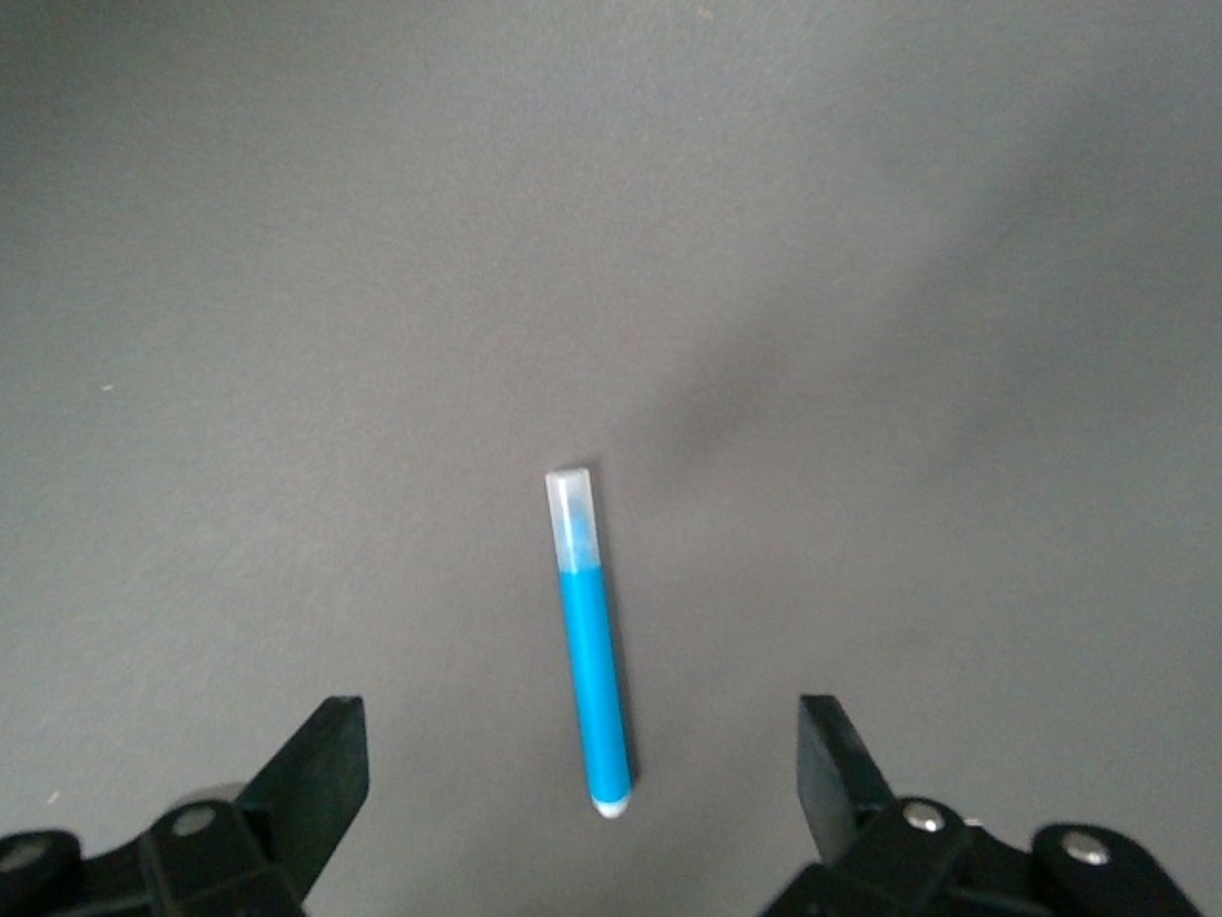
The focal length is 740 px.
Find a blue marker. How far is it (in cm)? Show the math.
Location: (587, 619)
Endpoints: (567, 471), (614, 816)
Size in pixels = sqrt((614 - 567)^2 + (816 - 471)^2) = 348 px
Real size ≈ 13.4 cm
Distance from the camera = focal length * real size / size in pixels = 740 * 13.4 / 348 = 28.5 cm
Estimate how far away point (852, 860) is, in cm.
9.2
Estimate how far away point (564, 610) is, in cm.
27.1
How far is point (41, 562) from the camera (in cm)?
26.6
